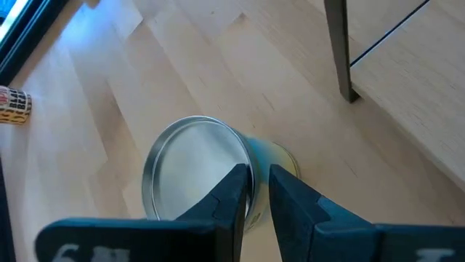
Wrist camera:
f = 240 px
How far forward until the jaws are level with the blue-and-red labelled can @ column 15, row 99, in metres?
0.258 metres more.

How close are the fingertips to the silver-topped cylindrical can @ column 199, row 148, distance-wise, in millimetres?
36 millimetres from the fingertips.

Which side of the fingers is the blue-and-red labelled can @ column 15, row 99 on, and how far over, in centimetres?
Just about 34.9 centimetres to the left.

